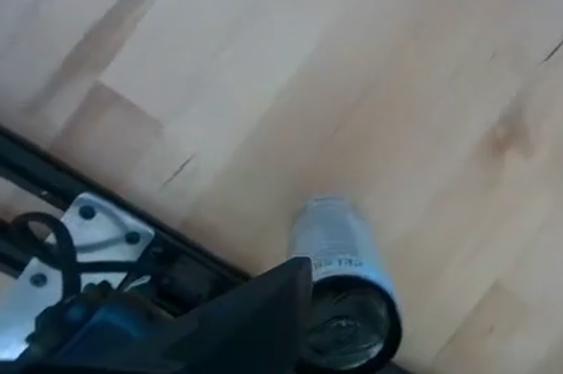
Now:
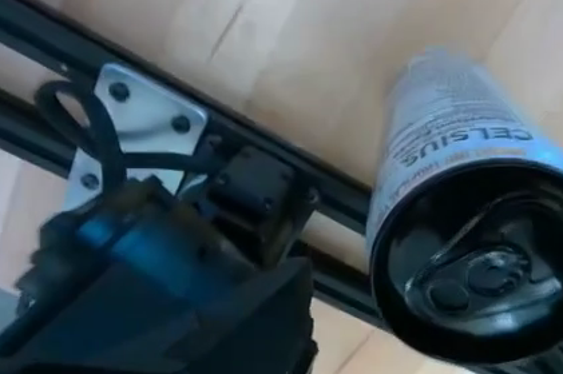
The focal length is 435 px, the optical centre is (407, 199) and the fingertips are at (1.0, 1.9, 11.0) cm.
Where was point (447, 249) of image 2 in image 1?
[321, 317]
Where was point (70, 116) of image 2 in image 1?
[34, 236]
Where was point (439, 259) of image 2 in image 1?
[316, 323]
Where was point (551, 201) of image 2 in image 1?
[371, 292]
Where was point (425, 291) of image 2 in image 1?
[307, 344]
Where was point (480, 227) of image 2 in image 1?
[336, 307]
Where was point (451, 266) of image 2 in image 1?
[322, 326]
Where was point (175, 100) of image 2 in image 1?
[131, 221]
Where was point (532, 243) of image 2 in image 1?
[361, 317]
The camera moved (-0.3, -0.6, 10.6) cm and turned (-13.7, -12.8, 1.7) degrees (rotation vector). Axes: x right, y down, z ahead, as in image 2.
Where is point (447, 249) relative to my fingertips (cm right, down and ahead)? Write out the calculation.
Same point in image 1: (321, 317)
Lens distortion: small
Corrected for the turn = (321, 317) rotated by (13.7, 12.8, -1.7) degrees = (423, 210)
Parallax in y = 210 - 249 = -39 px
Pixels from centre = 210 - 199 = 11 px
Depth = (focal length × move down - pixels from centre × move ahead) / parallax = (435 × (-0.6) - 11 × 10.6) / (-39) = (-261 - 116.6) / (-39) = -377.6 / (-39) = 9.7 cm
Right of the camera = (x - centre x) × depth / focal length = (447 - 407) × 9.7 / 435 = 0.9 cm
Down from the camera = (y - centre y) × depth / focal length = (249 - 199) × 9.7 / 435 = 1.1 cm
Offset = (right, down, depth) - fingertips = (0.9, 1.1, 9.7) - (1.0, 1.9, 11.0) = (-0.1, -0.8, -1.3) cm
Between the fingers? maybe
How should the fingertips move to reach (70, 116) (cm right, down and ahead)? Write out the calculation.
Same point in image 1: (34, 236)
Lens distortion: small
Corrected for the turn = (34, 236) rotated by (13.7, 12.8, -1.7) degrees = (176, 141)
Parallax in x = 176 - 70 = 106 px
Pixels from centre = 176 - 407 = -231 px
Depth = (focal length × move right - pixels from centre × move ahead) / parallax = (435 × (-0.3) - (-231) × 10.6) / 106 = (-130.5 - (-2448.6)) / 106 = 2318.1 / 106 = 21.9 cm
Right of the camera ≈ -17.3 cm
Down from the camera ≈ -4.2 cm
Offset = (right, down, depth) - fingertips = (-17.3, -4.2, 21.9) - (1.0, 1.9, 11.0) = (-18.3, -6.1, 10.9) cm
Between the fingers? no
